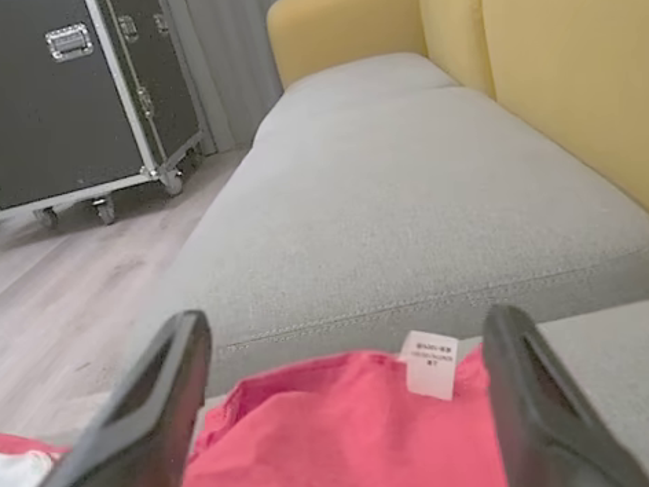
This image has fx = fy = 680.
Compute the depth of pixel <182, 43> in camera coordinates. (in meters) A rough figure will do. 3.55 meters.
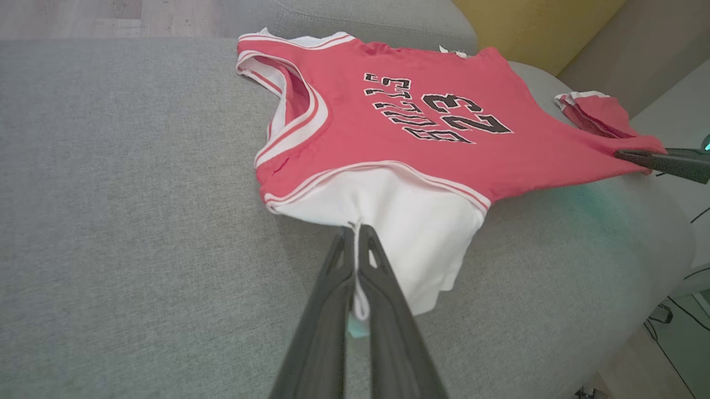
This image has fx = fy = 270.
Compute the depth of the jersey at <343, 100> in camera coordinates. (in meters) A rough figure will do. 0.27 meters.
